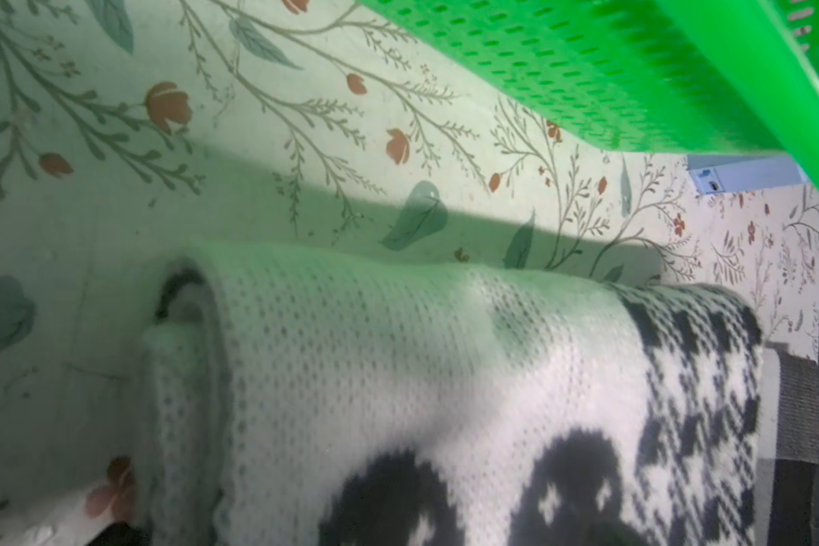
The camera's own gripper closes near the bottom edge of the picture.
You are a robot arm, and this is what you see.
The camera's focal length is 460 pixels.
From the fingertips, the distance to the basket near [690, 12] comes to 0.11 m.
